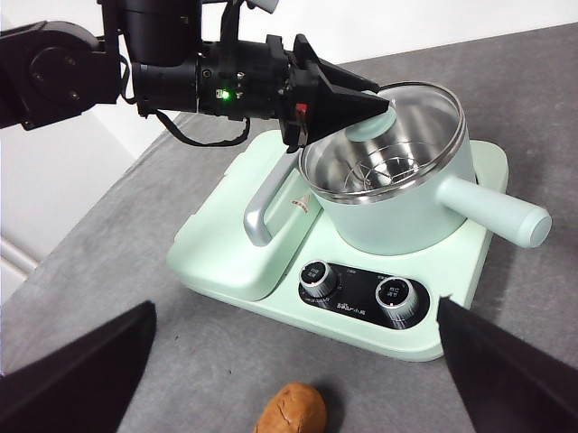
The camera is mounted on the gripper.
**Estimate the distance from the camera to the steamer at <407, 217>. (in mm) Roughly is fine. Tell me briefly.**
I'd say 356 mm.

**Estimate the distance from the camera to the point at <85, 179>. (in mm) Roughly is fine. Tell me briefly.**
I'd say 1506 mm.

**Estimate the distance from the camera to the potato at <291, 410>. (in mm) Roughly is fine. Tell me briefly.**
I'd say 346 mm.

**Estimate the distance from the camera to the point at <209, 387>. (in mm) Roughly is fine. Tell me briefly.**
I'd say 456 mm.

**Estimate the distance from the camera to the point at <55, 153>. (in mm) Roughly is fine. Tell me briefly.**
I'd say 1417 mm.

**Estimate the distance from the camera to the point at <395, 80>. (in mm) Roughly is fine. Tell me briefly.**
I'd say 713 mm.

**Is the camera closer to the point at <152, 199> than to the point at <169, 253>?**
No

